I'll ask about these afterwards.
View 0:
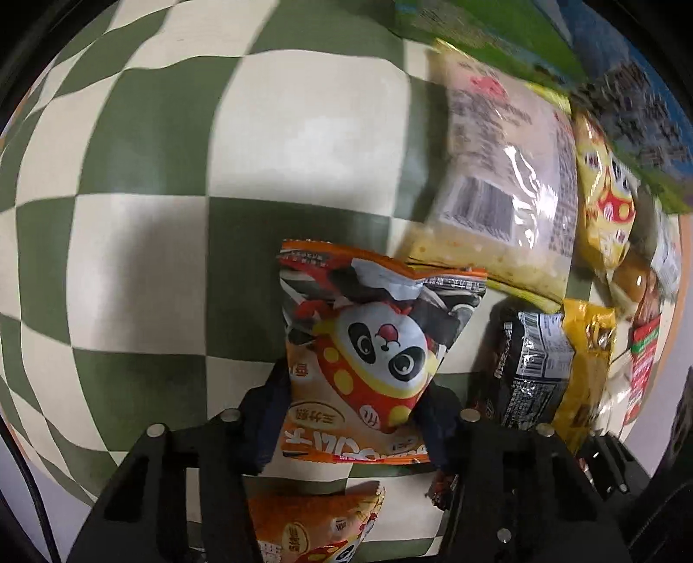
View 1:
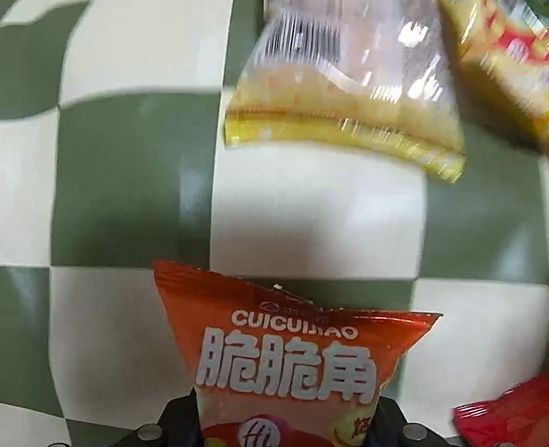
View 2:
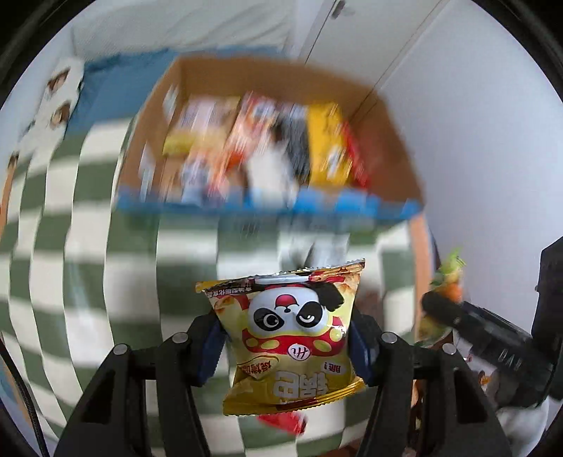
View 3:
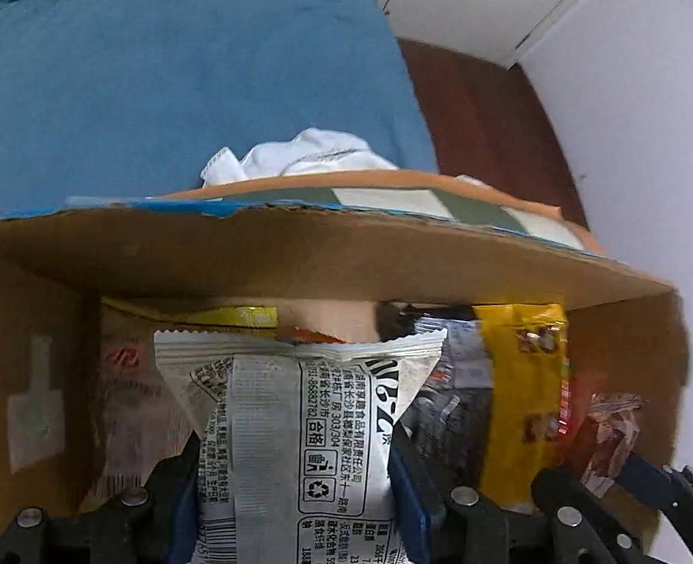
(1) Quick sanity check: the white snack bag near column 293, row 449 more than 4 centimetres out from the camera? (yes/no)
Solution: yes
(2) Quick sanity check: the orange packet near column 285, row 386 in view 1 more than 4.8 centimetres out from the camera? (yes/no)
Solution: yes
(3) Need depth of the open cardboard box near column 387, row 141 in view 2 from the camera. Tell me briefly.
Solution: Approximately 28.6 centimetres.
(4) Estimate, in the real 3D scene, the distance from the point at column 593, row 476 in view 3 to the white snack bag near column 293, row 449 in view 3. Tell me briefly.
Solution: Around 23.3 centimetres, point to point.
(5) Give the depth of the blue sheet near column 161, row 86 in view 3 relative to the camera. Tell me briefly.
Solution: 54.8 centimetres, roughly.
